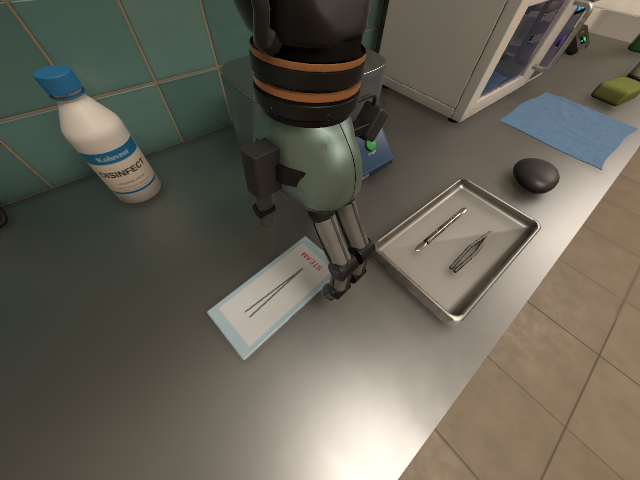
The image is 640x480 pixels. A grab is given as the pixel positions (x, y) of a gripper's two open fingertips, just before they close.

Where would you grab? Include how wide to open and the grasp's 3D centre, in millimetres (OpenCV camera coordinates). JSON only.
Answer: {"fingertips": [[504, 166], [557, 194]], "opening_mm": 88, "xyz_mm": [355, -102, 418]}

